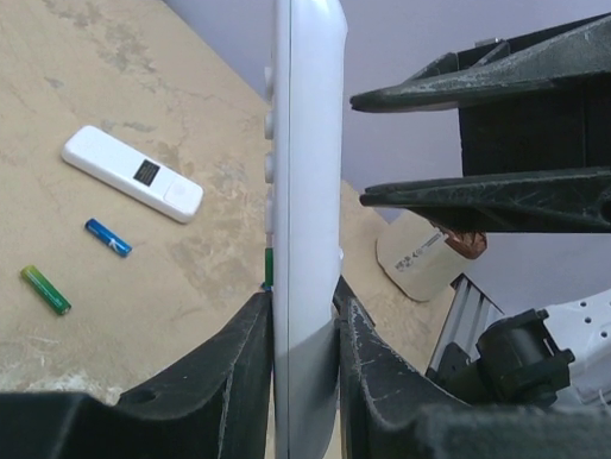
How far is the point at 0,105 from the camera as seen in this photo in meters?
0.445

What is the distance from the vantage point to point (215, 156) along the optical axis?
592 mm

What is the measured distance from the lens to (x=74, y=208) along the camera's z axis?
41.6cm

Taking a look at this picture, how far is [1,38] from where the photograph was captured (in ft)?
1.662

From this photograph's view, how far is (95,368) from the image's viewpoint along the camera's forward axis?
336 mm

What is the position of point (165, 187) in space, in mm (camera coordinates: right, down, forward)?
(-140, -42, 475)

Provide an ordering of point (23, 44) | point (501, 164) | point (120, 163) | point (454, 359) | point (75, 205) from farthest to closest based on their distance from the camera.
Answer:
point (454, 359) → point (23, 44) → point (120, 163) → point (75, 205) → point (501, 164)

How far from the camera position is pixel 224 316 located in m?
0.433

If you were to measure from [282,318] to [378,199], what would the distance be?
0.154 ft

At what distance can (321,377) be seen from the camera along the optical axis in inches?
5.04

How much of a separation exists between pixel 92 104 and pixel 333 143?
19.17 inches

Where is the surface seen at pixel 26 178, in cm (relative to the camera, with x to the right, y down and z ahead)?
(-23.8, -4.3, 40.8)

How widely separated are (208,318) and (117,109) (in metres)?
0.277

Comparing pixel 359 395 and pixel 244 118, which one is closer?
pixel 359 395

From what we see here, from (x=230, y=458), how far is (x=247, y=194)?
50.9 centimetres

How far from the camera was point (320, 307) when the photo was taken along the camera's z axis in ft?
0.402

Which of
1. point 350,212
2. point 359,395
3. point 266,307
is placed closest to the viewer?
point 359,395

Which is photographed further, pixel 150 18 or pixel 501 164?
pixel 150 18

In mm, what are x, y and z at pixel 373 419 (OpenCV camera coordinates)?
(9, 25, 61)

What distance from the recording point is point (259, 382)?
0.369 ft

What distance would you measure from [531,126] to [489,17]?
1.832ft

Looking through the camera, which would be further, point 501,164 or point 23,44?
point 23,44

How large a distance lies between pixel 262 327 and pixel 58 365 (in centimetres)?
26.6
